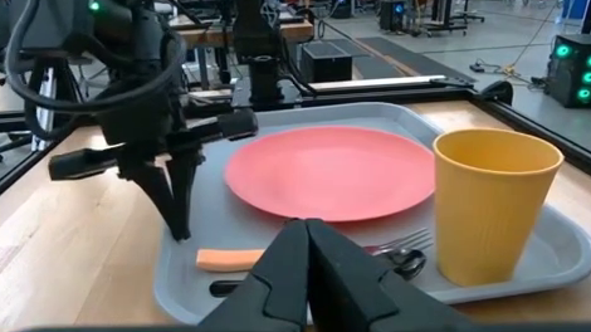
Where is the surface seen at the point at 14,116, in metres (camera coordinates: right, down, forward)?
(-0.538, -0.095, 0.745)

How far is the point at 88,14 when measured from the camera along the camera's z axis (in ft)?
0.91

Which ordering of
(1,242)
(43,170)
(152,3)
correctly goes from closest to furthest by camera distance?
(152,3), (1,242), (43,170)

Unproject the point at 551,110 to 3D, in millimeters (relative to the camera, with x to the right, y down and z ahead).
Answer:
(2024, -443, 3331)

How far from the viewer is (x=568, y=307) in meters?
0.30

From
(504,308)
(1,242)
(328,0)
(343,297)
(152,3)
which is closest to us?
(343,297)

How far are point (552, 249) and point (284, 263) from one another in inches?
14.46

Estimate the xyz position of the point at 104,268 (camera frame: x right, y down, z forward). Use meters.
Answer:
(-0.172, 0.092, 0.356)

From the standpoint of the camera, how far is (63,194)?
0.49 meters

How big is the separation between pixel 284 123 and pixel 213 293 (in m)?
0.40

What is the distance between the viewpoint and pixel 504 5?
5.45 metres

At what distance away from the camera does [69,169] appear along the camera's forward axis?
13.36 inches

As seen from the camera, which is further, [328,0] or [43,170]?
[328,0]

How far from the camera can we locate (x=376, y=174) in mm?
502

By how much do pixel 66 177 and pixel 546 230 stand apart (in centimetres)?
43.0

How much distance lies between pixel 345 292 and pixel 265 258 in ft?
0.06

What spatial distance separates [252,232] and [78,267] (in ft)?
0.54

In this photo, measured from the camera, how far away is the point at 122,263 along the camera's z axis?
0.36 m

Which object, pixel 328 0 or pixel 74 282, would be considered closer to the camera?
pixel 74 282

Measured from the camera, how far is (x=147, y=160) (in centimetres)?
35.7

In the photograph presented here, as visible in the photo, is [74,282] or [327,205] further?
[327,205]

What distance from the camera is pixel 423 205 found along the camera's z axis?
43.7cm

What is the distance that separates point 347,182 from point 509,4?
5.96 metres
